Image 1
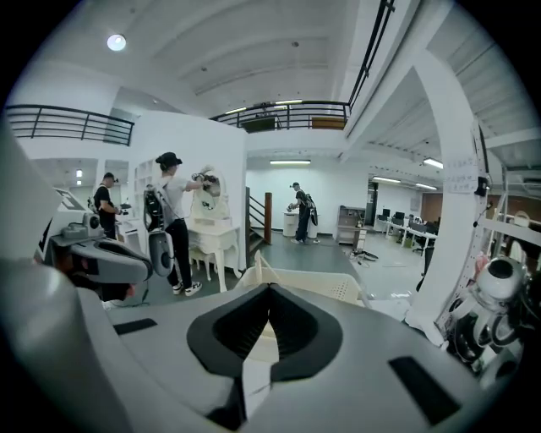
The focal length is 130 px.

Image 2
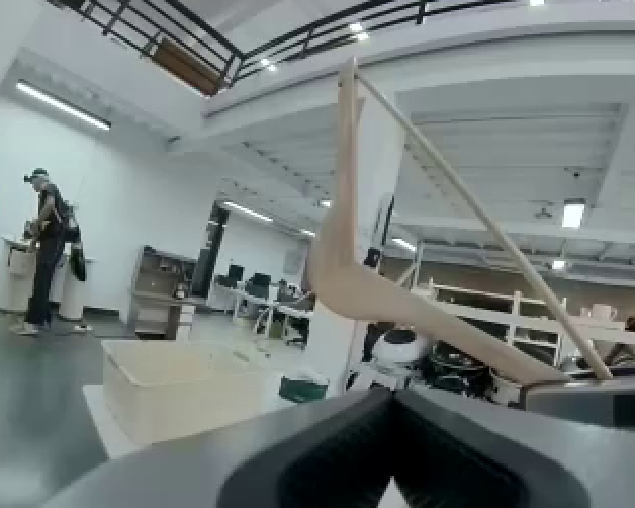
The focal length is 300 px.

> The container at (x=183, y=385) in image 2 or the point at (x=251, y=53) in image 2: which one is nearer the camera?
the container at (x=183, y=385) in image 2
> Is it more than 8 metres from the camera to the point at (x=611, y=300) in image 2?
no
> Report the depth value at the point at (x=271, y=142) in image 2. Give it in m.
3.71 metres
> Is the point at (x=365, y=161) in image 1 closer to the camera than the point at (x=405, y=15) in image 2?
no
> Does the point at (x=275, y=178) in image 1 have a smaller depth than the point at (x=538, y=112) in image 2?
no
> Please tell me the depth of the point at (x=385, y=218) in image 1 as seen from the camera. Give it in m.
4.61 metres
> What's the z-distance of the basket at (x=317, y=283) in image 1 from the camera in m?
0.40 metres
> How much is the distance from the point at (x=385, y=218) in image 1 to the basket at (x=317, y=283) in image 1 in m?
6.51 metres
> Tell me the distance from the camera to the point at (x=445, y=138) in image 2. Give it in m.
2.48 metres
